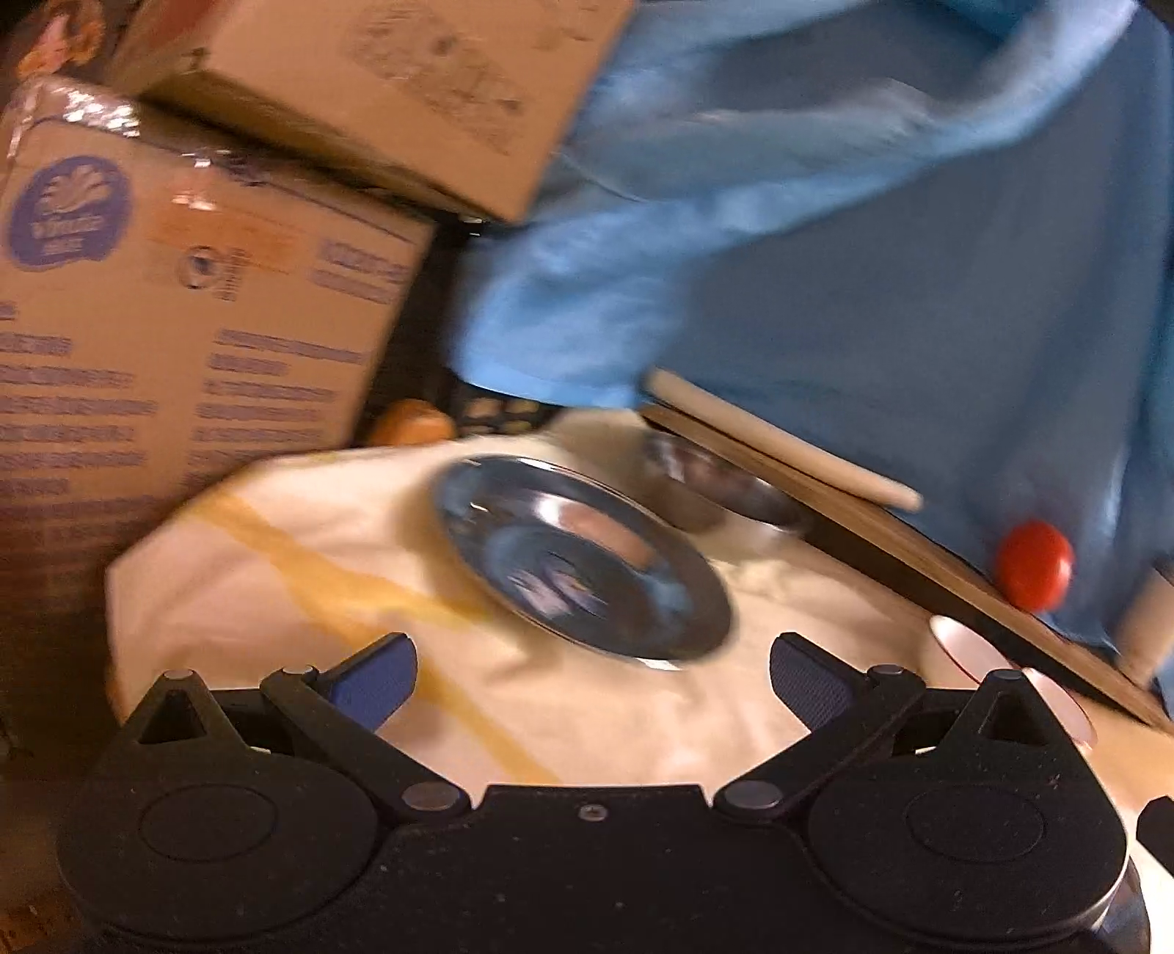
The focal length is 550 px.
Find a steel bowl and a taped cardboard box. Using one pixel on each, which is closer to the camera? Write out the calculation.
Steel bowl: at (703, 511), depth ≈ 31.8 cm
Taped cardboard box: at (446, 104), depth ≈ 15.1 cm
Compare the depths: 15.1 < 31.8
Answer: taped cardboard box
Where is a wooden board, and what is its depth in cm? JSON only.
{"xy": [862, 518], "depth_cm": 35.5}
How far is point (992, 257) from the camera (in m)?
0.320
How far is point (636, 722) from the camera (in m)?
0.195
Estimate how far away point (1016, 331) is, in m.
0.325
